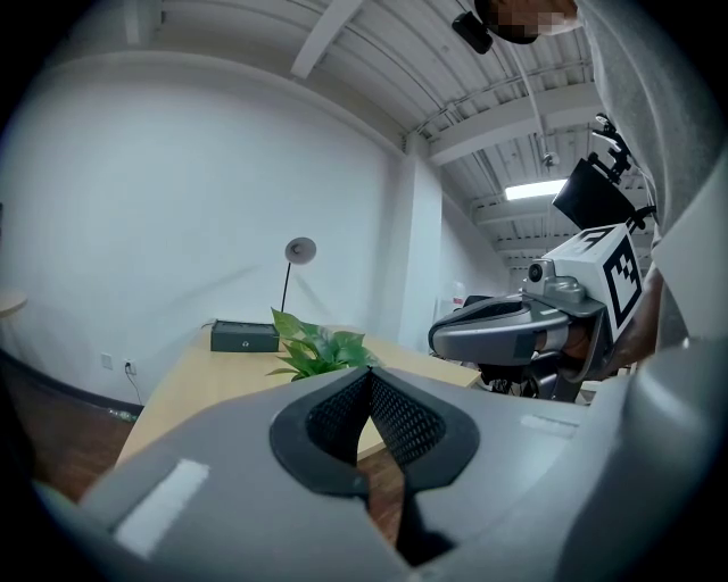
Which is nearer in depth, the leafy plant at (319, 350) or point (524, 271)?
leafy plant at (319, 350)
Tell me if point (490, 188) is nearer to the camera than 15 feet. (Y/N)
Y
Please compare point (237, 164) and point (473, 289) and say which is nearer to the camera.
point (237, 164)
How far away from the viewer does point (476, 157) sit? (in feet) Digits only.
5.4
